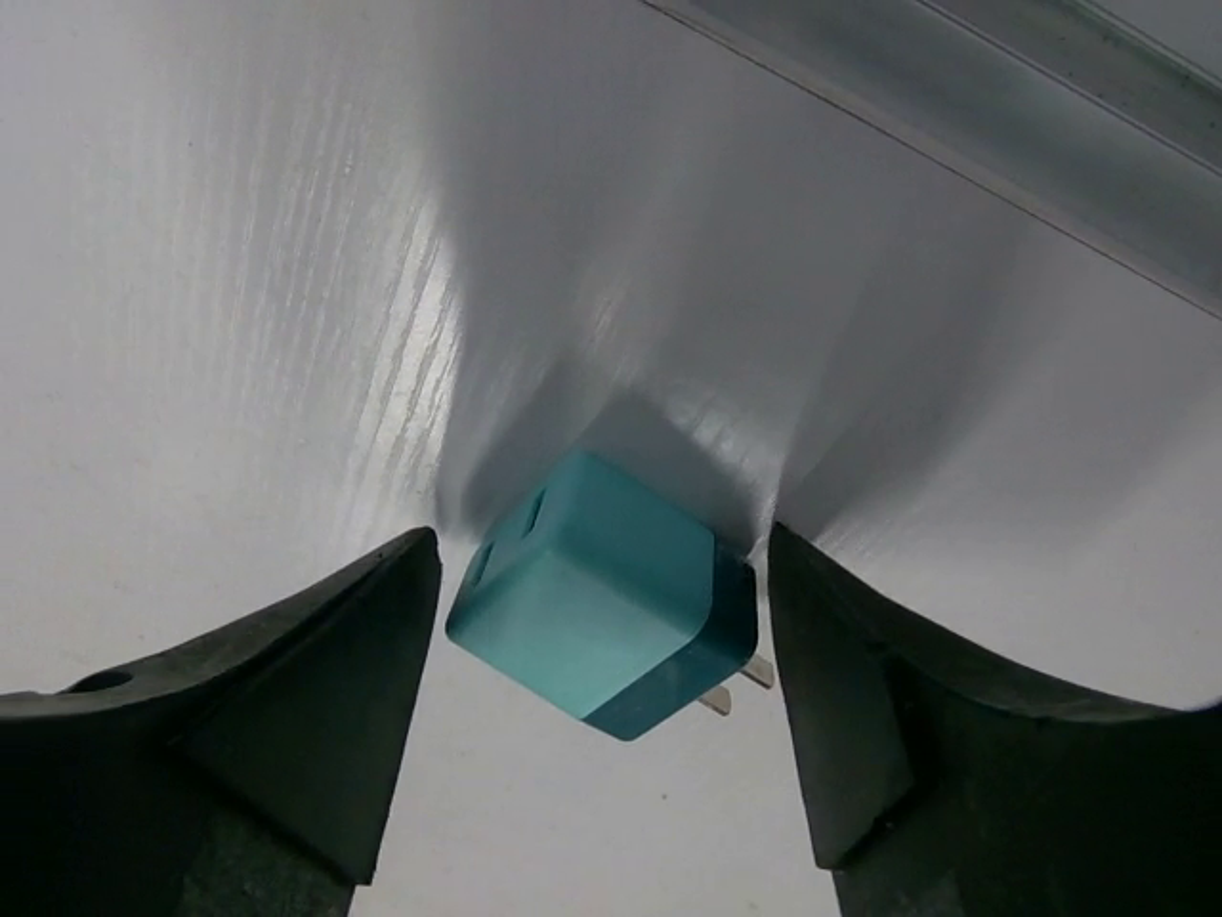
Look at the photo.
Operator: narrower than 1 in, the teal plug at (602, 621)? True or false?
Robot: false
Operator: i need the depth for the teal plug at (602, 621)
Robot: Looks like 0.128 m.
